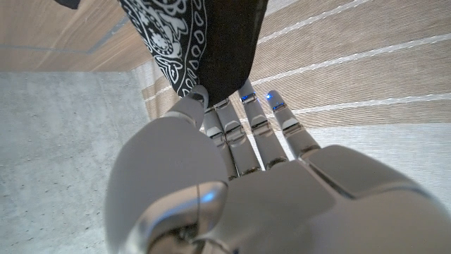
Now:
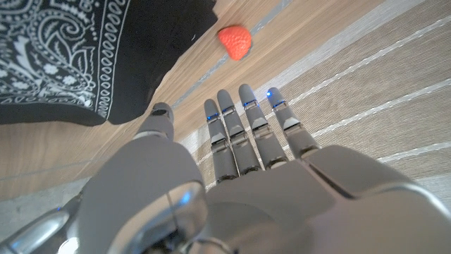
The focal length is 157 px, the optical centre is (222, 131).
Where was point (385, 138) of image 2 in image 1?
[338, 88]
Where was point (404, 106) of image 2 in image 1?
[365, 61]
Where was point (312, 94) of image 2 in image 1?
[295, 30]
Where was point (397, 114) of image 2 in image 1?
[356, 68]
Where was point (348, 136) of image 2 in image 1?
[311, 81]
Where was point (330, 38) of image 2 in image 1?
out of view
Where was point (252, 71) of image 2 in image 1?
out of view
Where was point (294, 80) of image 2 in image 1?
[283, 10]
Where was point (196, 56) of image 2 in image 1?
out of view
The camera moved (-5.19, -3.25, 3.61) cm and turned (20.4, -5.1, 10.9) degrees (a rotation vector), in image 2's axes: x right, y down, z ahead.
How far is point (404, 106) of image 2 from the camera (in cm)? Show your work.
In image 1: (365, 61)
Lens distortion: small, but non-square pixels can throw off triangulation
Depth by eye ≈ 34.8 cm
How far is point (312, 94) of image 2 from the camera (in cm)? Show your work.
In image 1: (295, 30)
Lens distortion: small, but non-square pixels can throw off triangulation
Depth by eye ≈ 44.9 cm
